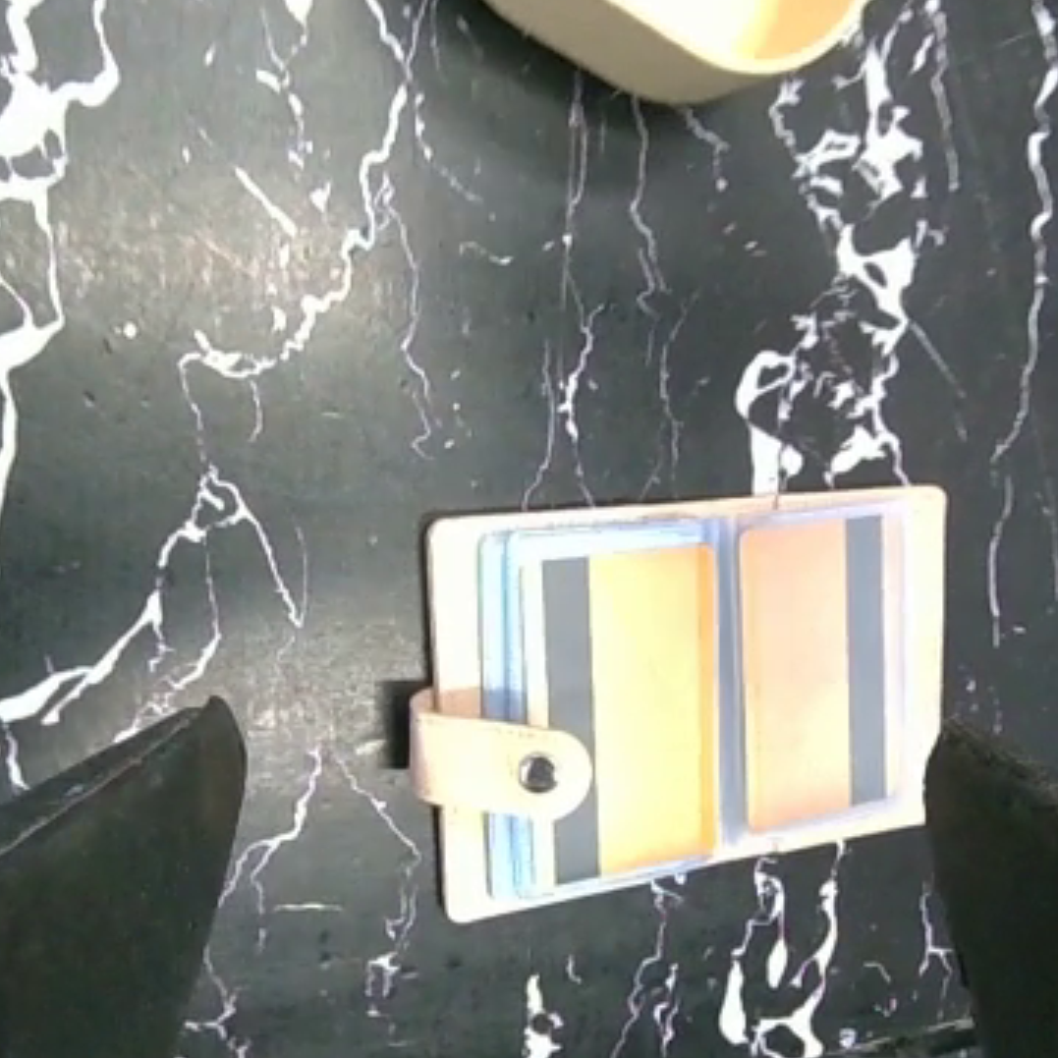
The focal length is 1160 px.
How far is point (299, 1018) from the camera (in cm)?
28.4
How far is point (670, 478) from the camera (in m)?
0.309
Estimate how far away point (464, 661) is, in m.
0.285
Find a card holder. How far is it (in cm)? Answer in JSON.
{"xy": [726, 661], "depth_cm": 31.4}
